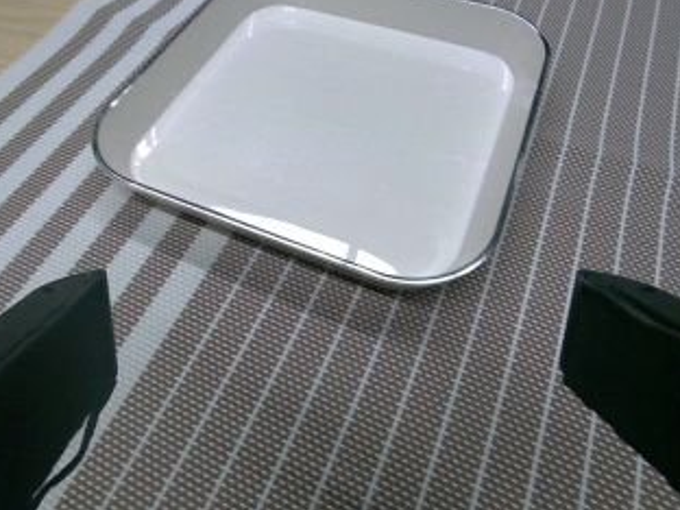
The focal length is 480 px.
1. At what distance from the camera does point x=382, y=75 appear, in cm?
22
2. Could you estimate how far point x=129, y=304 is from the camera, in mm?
153
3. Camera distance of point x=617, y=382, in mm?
79
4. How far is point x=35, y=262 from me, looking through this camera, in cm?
16
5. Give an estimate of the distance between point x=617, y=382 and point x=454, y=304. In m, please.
0.08
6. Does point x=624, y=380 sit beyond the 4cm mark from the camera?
yep
